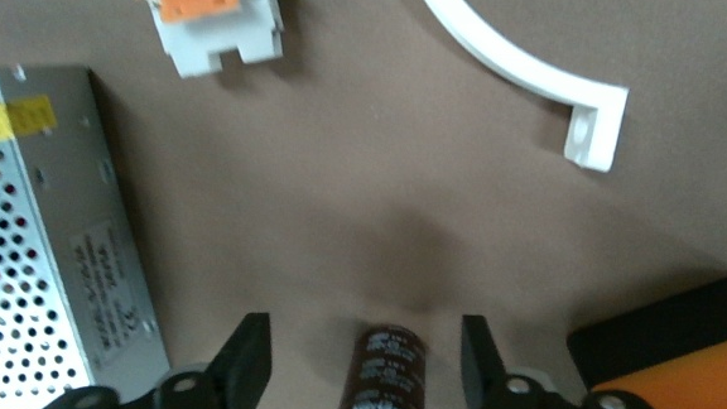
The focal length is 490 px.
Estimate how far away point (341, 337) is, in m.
0.189
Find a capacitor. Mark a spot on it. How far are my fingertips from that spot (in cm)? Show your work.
Where the fingertips would meet: pixel (364, 354), depth ≈ 16.4 cm
Capacitor: pixel (385, 404), depth ≈ 14.4 cm
Forward = object depth - fingertip depth = 14.4 - 16.4 = -2.0 cm
Right of the fingertips ≈ 0.7 cm
Down from the fingertips ≈ 0.7 cm
Total distance = √(forward² + right² + down²) = √((-2.0)² + 0.7² + 0.7²) = 2.2 cm
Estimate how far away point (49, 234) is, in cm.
14.8
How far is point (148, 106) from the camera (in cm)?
17.4
